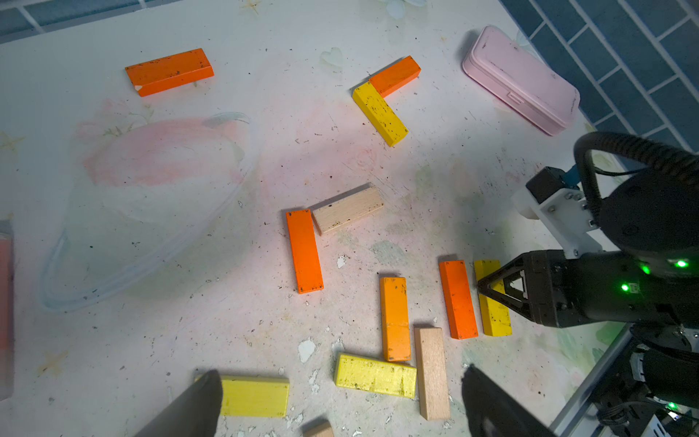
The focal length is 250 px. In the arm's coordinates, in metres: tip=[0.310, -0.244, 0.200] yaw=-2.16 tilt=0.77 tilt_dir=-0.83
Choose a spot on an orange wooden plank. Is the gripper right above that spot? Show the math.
Orange wooden plank: pixel (389, 79)
Spot straight below the gripper: (305, 328)
Offset right in the picture ≈ 0.106 m
Offset up in the picture ≈ 0.313 m
Picture right, in the arm's axes = (cos(yaw), sin(yaw)) = (cos(-2.16), sin(-2.16)) = (-0.556, -0.831)
Picture up, in the arm's axes = (-sin(yaw), cos(yaw)) = (0.831, -0.556)
Move = offset right * picture right + offset up * picture up = 0.106 * (-0.556, -0.831) + 0.313 * (0.831, -0.556) = (0.201, -0.262) m
New position = tip + move = (0.310, -0.244) + (0.201, -0.262) = (0.511, -0.506) m
Length of the move = sqrt(0.201^2 + (-0.262)^2) = 0.330 m
Lined up (within 0.02 m)? 0.330 >= 0.02, so no
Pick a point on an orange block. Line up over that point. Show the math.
Orange block: pixel (158, 75)
Spot straight below the gripper: (305, 328)
Offset right in the picture ≈ -0.180 m
Offset up in the picture ≈ 0.266 m
Picture right, in the arm's axes = (cos(yaw), sin(yaw)) = (cos(-2.16), sin(-2.16)) = (-0.556, -0.831)
Picture up, in the arm's axes = (-sin(yaw), cos(yaw)) = (0.831, -0.556)
Move = offset right * picture right + offset up * picture up = -0.180 * (-0.556, -0.831) + 0.266 * (0.831, -0.556) = (0.321, 0.002) m
New position = tip + move = (0.310, -0.244) + (0.321, 0.002) = (0.631, -0.242) m
Length of the move = sqrt(0.321^2 + 0.002^2) = 0.321 m
Lined up already (within 0.02 m)? 0.321 >= 0.02, so no
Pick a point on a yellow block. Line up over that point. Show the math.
Yellow block: pixel (367, 97)
Spot straight below the gripper: (305, 328)
Offset right in the picture ≈ 0.073 m
Offset up in the picture ≈ 0.278 m
Picture right, in the arm's axes = (cos(yaw), sin(yaw)) = (cos(-2.16), sin(-2.16)) = (-0.556, -0.831)
Picture up, in the arm's axes = (-sin(yaw), cos(yaw)) = (0.831, -0.556)
Move = offset right * picture right + offset up * picture up = 0.073 * (-0.556, -0.831) + 0.278 * (0.831, -0.556) = (0.190, -0.215) m
New position = tip + move = (0.310, -0.244) + (0.190, -0.215) = (0.500, -0.459) m
Length of the move = sqrt(0.190^2 + (-0.215)^2) = 0.287 m
Lined up already (within 0.02 m)? 0.287 >= 0.02, so no
